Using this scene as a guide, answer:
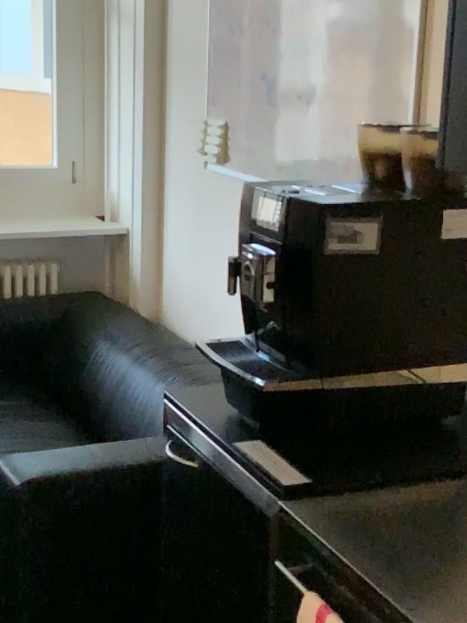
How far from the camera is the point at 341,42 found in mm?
2690

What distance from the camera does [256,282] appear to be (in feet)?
7.01

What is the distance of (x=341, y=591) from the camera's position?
5.19 feet

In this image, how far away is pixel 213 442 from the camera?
222 centimetres

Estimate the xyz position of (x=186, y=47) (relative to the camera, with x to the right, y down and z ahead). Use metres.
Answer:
(-0.16, -0.89, 3.74)

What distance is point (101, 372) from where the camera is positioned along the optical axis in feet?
11.4

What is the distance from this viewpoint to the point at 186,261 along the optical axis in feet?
12.7

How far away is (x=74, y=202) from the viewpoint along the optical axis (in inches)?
177

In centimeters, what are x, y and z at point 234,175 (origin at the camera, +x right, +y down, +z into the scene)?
(0, -42, 343)

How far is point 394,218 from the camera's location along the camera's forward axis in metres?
2.06

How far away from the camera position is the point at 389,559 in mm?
1642
